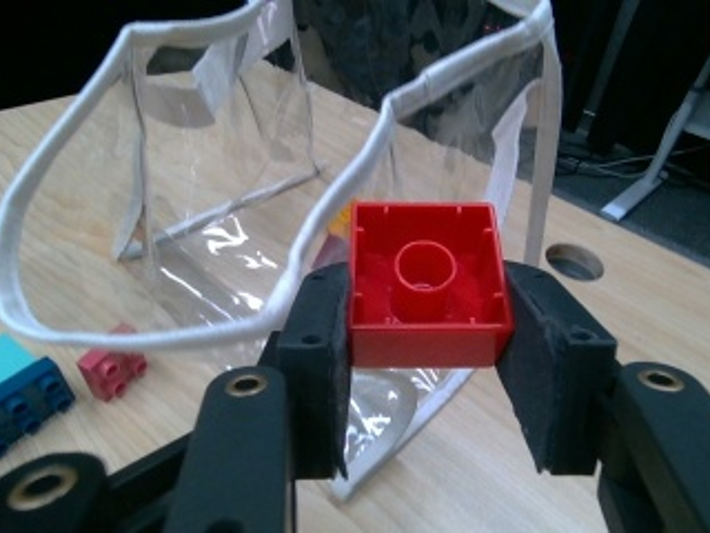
Operator: please estimate depth for point x=143, y=307
Measure in centimeters.
Robot: Approx. 33.3 cm
Operator: Which is further off, point x=369, y=43 or point x=551, y=420?
Robot: Point x=369, y=43
Operator: depth of point x=657, y=145 relative to point x=258, y=425, how much more
Measure in centimeters.
Robot: Approx. 176.8 cm
Operator: What's the camera depth reading for point x=322, y=158? Measure in centimeters.
Robot: Approx. 49.1 cm
Operator: Camera-to-point x=112, y=365 range? Measure in centimeters.
Robot: Approx. 26.5 cm
Operator: Using depth, how far is point x=322, y=158 from point x=657, y=145? Measure in centimeters.
Robot: Approx. 185.6 cm
